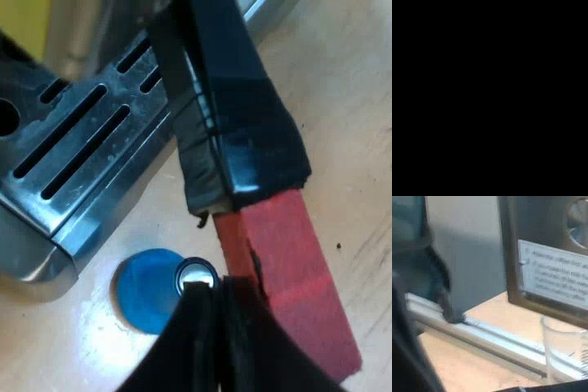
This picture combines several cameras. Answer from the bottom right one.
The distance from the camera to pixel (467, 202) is 1.41 m.
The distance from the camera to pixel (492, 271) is 1.45 m.
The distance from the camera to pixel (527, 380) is 0.58 m.
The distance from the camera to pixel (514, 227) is 0.23 m.
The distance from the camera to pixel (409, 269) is 1.26 m.
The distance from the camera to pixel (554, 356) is 0.47 m.
